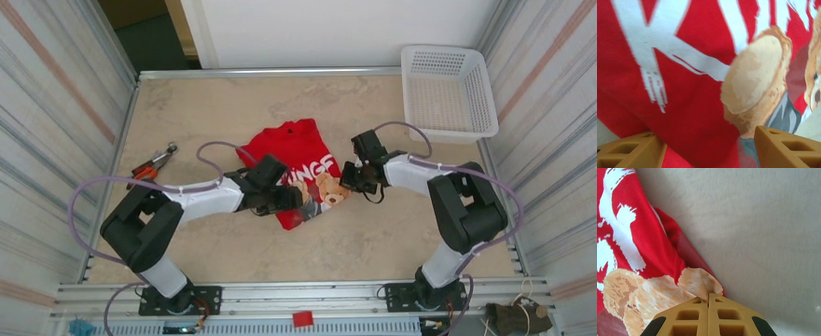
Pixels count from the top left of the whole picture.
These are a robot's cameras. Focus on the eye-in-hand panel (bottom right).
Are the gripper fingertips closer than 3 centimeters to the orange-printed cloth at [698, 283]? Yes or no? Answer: Yes.
